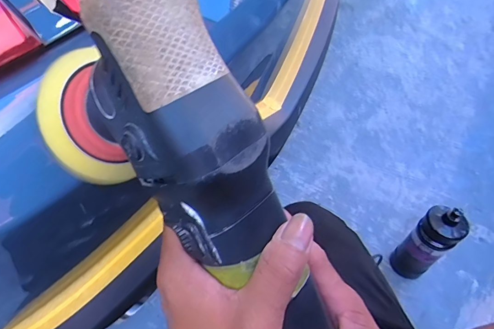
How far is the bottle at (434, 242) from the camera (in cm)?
82.2
